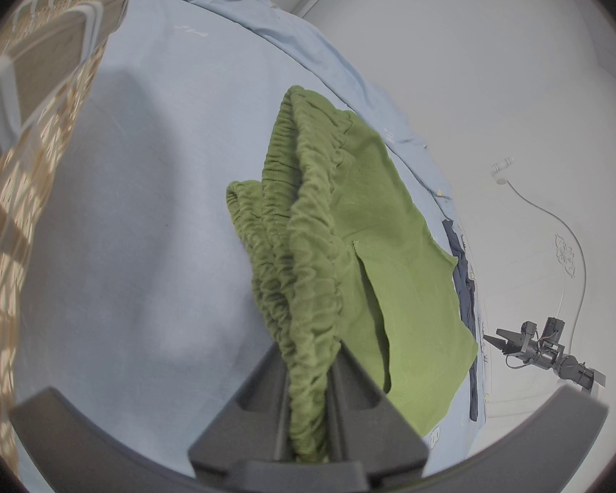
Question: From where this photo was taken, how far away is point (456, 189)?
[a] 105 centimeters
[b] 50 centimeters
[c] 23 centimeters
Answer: a

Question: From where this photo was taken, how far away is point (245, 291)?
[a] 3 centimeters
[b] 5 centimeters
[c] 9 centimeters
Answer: c

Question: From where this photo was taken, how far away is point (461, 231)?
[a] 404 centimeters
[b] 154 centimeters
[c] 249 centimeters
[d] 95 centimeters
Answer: d

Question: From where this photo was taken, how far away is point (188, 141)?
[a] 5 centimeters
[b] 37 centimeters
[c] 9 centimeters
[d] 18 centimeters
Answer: c

